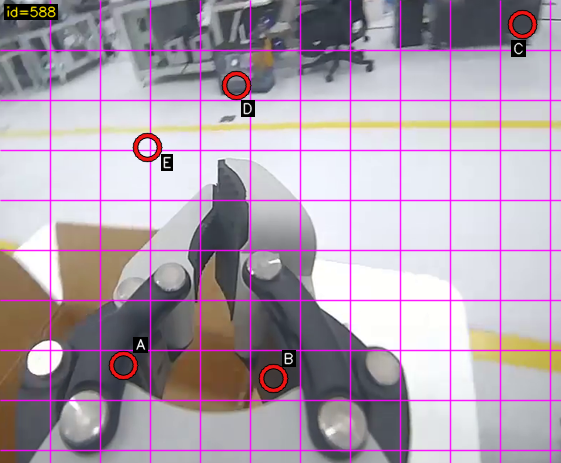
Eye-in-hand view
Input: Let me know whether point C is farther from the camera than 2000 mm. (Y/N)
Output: Y
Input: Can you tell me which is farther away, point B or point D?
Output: point D
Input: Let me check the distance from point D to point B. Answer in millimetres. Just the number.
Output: 3133
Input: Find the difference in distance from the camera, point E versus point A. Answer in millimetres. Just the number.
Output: 2376
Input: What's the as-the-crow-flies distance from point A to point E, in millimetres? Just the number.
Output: 2656
